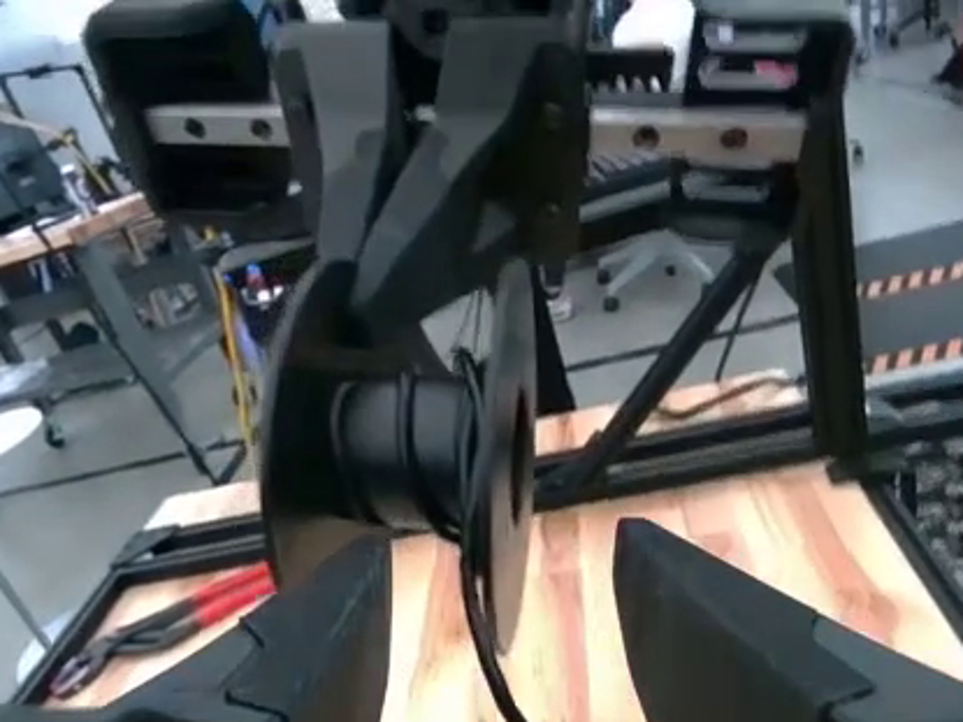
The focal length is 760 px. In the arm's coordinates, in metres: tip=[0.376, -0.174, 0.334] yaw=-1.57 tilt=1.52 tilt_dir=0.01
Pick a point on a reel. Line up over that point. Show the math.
Reel: at (418, 442)
Going straight down, the gripper lands: below the picture
Error right in the picture ≈ -0.013 m
Error up in the picture ≈ 0.027 m
Picture right, in the arm's axes = (cos(yaw), sin(yaw)) = (cos(-1.57), sin(-1.57)) = (0.001, -1.000)
Picture up, in the arm's axes = (-sin(yaw), cos(yaw)) = (1.000, 0.001)
Move = error right × picture right + error up × picture up = -0.013 × (0.001, -1.000) + 0.027 × (1.000, 0.001) = (0.027, 0.013) m
New position = tip + move = (0.376, -0.174) + (0.027, 0.013) = (0.403, -0.161) m
Distance to move = √(0.027² + 0.013²) = 0.030 m
Lined up before moving (within 0.02 m)? 0.030 ≥ 0.02, so no
